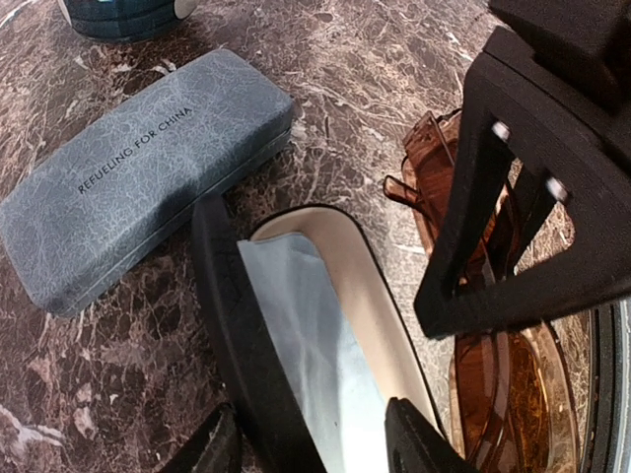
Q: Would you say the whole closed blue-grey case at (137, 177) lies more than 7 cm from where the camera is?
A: yes
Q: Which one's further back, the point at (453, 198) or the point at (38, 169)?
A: the point at (38, 169)
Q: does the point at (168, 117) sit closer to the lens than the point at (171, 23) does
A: yes
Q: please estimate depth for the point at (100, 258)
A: 12.3 cm
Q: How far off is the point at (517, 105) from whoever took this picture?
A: 5.9 cm
